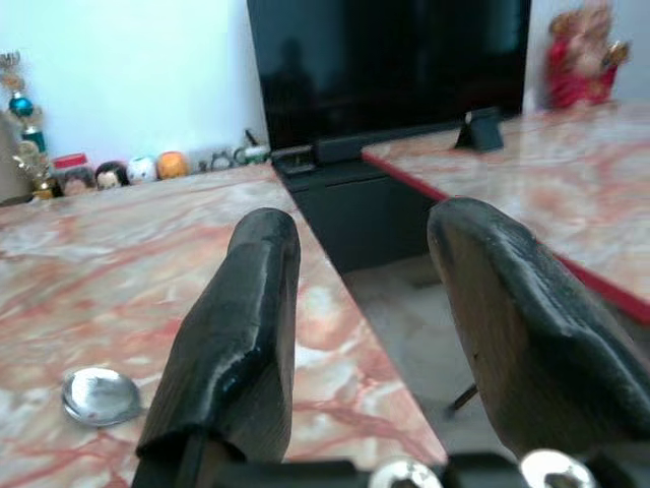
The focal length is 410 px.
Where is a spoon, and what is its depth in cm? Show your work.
Position in the image: (100, 397)
Edges: (102, 369), (102, 426)
Apparent span = 426 - 369 = 57 px
Real span ≈ 3.8 cm
Depth = focal length * real span / apparent span = 410 * 3.8 / 57 = 27.3 cm
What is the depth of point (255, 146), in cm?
151.9
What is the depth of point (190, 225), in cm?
61.3
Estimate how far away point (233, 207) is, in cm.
66.6
